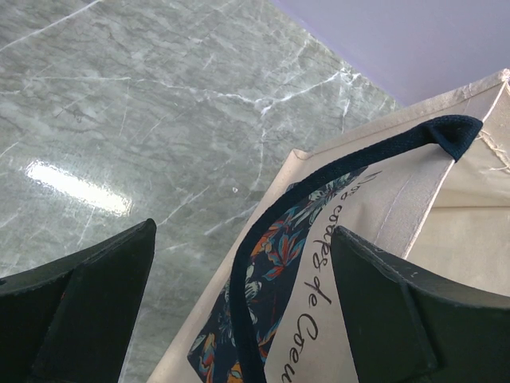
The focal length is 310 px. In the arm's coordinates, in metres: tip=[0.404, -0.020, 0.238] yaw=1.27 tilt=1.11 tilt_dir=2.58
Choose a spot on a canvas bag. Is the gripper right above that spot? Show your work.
Canvas bag: pixel (413, 203)
Where the gripper would land: (157, 237)
Error right in the picture ≈ 0.088 m
Error up in the picture ≈ 0.017 m
Picture right, in the arm's axes = (cos(yaw), sin(yaw)) = (cos(1.27), sin(1.27)) = (0.296, 0.955)
Picture up, in the arm's axes = (-sin(yaw), cos(yaw)) = (-0.955, 0.296)
Move = error right × picture right + error up × picture up = 0.088 × (0.296, 0.955) + 0.017 × (-0.955, 0.296) = (0.010, 0.089) m
Goal = tip + move = (0.404, -0.020) + (0.010, 0.089) = (0.414, 0.069) m
Length of the move = √(0.010² + 0.089²) = 0.090 m
Lined up (within 0.02 m)? 0.090 ≥ 0.02, so no
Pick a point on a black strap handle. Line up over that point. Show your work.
Black strap handle: pixel (454, 132)
Where the gripper would land: (157, 237)
Error right in the picture ≈ 0.120 m
Error up in the picture ≈ 0.060 m
Picture right, in the arm's axes = (cos(yaw), sin(yaw)) = (cos(1.27), sin(1.27)) = (0.296, 0.955)
Picture up, in the arm's axes = (-sin(yaw), cos(yaw)) = (-0.955, 0.296)
Move = error right × picture right + error up × picture up = 0.120 × (0.296, 0.955) + 0.060 × (-0.955, 0.296) = (-0.022, 0.132) m
Goal = tip + move = (0.404, -0.020) + (-0.022, 0.132) = (0.382, 0.112) m
Length of the move = √((-0.022)² + 0.132²) = 0.134 m
Lined up before moving (within 0.02 m)? 0.134 ≥ 0.02, so no
